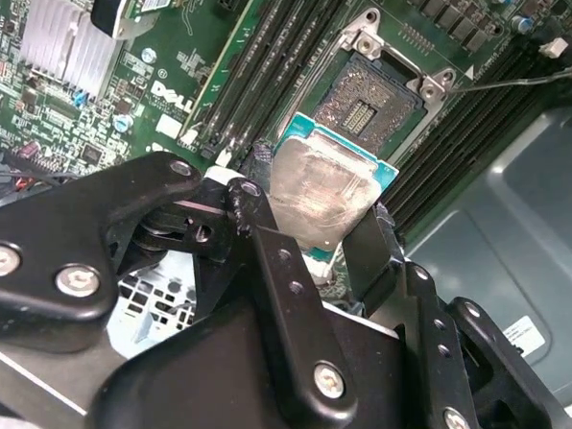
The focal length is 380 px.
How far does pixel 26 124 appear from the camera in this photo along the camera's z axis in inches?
9.37

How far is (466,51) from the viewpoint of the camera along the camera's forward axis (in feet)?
0.684

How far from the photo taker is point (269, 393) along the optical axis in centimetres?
6.2

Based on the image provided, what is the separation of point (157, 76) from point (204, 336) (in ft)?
0.638

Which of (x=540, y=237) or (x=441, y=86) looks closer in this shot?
(x=540, y=237)

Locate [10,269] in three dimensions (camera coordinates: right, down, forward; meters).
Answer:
(-0.041, 0.008, 0.056)

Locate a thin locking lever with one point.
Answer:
[532, 82]

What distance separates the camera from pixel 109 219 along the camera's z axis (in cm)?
7.6

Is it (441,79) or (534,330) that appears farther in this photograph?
(441,79)

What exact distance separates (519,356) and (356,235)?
67mm

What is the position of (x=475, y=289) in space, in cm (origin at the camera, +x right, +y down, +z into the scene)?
(10.6, 4.2, 21.1)

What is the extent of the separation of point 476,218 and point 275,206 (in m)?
0.151

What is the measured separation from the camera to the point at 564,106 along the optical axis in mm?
218

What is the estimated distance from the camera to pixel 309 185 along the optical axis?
0.465 ft

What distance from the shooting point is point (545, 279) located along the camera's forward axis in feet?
0.583

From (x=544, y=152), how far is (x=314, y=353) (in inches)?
8.65

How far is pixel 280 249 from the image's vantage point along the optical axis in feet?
0.290

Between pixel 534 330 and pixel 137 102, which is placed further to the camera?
pixel 137 102
